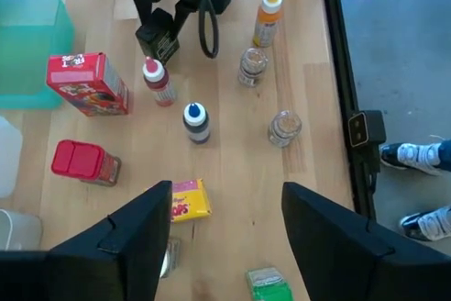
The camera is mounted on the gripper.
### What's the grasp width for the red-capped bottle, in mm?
31

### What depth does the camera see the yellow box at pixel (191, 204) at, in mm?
320

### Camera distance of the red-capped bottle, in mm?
398

